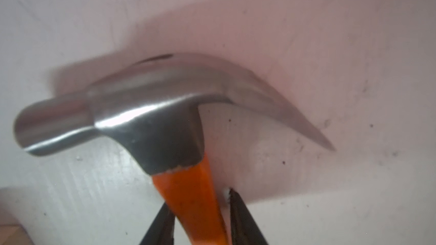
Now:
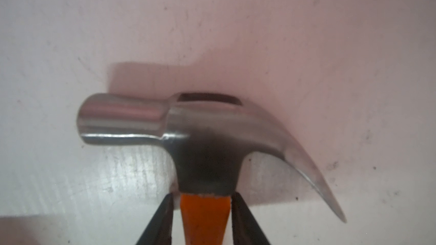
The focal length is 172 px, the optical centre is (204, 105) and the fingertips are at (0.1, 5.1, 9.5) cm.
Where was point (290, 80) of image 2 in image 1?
[273, 22]
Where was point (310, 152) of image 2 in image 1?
[300, 109]
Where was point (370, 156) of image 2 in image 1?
[368, 112]
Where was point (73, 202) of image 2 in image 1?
[42, 173]
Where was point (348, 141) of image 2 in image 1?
[343, 94]
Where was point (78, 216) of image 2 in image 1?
[51, 188]
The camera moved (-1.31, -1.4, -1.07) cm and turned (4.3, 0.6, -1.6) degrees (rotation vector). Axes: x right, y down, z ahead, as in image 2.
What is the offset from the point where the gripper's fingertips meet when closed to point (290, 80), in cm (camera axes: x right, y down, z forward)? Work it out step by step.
Match in image 1: (273, 22)
Lens distortion: small
With the camera's turn undone = (273, 22) rotated by (-4.3, -0.6, 1.6) degrees = (271, 40)
Disparity in y = 40 - 80 = -40 px
Pixels from centre = 40 - 105 = -65 px
Depth = (focal length · move down - pixels from centre · move ahead) / disparity = (172 · (-1.4) - (-65) · (-1.07)) / (-40) = (-240.8 - 69.55) / (-40) = -310.35 / (-40) = 7.8 cm
Right of the camera = (x - centre x) · depth / focal length = (290 - 204) · 7.8 / 172 = 3.9 cm
Down from the camera = (y - centre y) · depth / focal length = (80 - 105) · 7.8 / 172 = -1.1 cm
From the fingertips = (right, down, depth) - fingertips = (3.9, -1.1, 7.8) - (0.1, 5.1, 9.5) = (3.8, -6.2, -1.7) cm
Between the fingers? no
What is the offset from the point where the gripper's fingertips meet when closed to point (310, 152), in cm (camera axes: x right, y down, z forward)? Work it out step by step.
Match in image 1: (300, 109)
Lens distortion: small, but non-square pixels can throw off triangulation
Estimated depth ≈ 9.0 cm
Right of the camera ≈ 5.5 cm
Down from the camera ≈ 2.3 cm
From the fingertips = (right, down, depth) - fingertips = (5.5, 2.3, 9.0) - (0.1, 5.1, 9.5) = (5.4, -2.8, -0.5) cm
Between the fingers? no
